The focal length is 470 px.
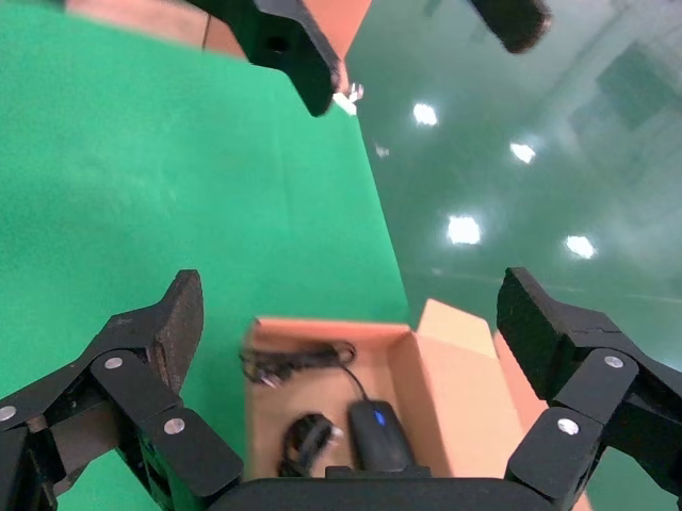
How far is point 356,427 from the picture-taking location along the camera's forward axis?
0.46 m

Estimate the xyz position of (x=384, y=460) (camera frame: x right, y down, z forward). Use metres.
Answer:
(0.040, 0.193, 0.436)

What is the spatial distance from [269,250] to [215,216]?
75 mm

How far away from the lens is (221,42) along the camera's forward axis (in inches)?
49.70

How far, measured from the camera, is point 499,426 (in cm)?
53.0

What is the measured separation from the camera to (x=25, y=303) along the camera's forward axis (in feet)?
1.33

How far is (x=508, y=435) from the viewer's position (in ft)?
1.74

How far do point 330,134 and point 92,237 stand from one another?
0.40 metres

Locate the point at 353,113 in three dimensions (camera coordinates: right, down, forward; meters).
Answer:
(0.020, -0.241, 0.790)

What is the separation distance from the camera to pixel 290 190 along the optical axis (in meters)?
0.63

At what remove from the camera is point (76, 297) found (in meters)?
0.43

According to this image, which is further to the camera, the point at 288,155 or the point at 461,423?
the point at 288,155

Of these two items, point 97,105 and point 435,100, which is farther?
point 435,100

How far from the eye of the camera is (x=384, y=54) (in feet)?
7.26

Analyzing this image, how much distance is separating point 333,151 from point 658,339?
1713 mm

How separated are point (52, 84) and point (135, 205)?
0.678 feet

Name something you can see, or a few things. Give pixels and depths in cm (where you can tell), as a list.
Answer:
- power cord (308,443)
- mouse (382,437): 45.2 cm

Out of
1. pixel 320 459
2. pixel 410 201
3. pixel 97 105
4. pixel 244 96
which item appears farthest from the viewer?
pixel 410 201
